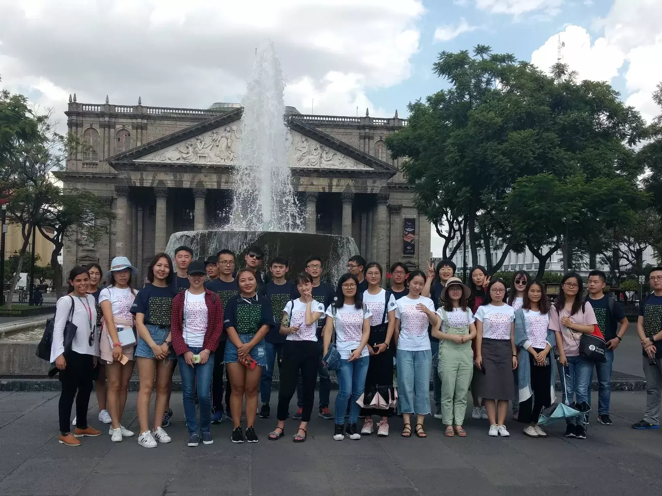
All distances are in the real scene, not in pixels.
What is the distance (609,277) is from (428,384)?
54.3 meters

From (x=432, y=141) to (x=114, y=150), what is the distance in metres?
33.1

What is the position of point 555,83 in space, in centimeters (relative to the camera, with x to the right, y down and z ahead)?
(964, -711, 2795)

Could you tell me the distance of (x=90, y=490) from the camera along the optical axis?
4.84m

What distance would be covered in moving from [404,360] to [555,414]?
1.57 metres

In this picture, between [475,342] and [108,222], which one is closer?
[475,342]

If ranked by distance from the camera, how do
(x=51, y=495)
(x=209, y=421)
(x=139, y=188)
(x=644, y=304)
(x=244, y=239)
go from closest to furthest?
(x=51, y=495)
(x=209, y=421)
(x=644, y=304)
(x=244, y=239)
(x=139, y=188)

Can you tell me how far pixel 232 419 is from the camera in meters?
6.56

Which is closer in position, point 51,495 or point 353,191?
point 51,495

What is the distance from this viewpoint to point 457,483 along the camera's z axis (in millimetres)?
5106

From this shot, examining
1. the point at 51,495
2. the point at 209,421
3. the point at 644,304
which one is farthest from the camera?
the point at 644,304

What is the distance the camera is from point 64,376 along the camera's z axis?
619cm

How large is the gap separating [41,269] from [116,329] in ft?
211

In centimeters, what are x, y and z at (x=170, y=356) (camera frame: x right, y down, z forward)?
(-150, 101, 612)

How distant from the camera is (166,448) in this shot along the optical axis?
6.06 meters

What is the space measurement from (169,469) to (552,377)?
402cm

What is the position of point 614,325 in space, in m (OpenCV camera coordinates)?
(3.22, 0.88, 7.37)

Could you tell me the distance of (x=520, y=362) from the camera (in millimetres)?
6921

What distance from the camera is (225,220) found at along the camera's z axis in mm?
50641

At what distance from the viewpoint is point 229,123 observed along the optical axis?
4772 cm

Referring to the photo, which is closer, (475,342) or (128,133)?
(475,342)

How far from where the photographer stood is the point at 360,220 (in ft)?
178

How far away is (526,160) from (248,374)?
2191 centimetres
